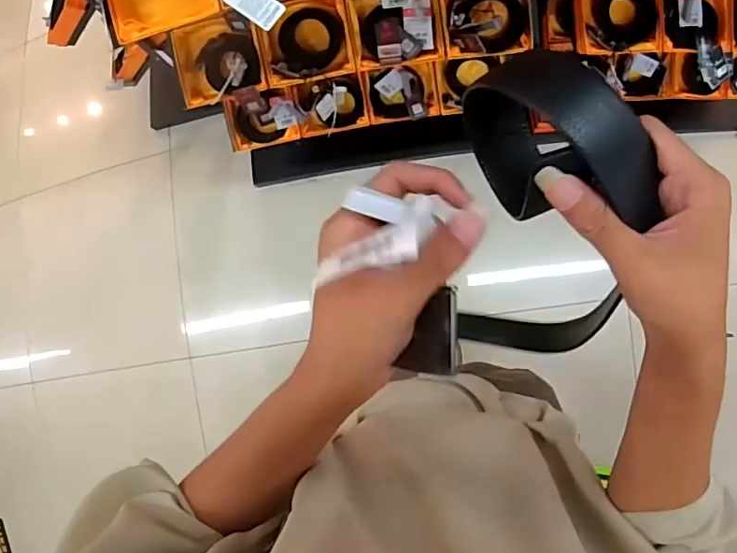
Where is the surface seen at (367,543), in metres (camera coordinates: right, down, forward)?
(-0.002, 0.147, 0.296)

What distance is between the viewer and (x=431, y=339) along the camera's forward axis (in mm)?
286

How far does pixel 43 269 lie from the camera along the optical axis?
168.6 cm

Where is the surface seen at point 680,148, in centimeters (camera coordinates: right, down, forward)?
(13.9, -6.2, 23.1)

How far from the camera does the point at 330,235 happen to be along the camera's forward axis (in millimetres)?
292

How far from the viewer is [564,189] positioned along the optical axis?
243mm

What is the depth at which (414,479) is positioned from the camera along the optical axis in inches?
15.70

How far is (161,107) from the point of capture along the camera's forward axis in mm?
1593

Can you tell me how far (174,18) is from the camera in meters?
0.709

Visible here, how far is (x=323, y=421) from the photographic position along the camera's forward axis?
1.061 feet

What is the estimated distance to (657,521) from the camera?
33.9 centimetres

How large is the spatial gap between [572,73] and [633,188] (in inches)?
2.33

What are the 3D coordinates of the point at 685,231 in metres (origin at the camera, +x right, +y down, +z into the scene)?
(0.145, -0.025, 0.239)
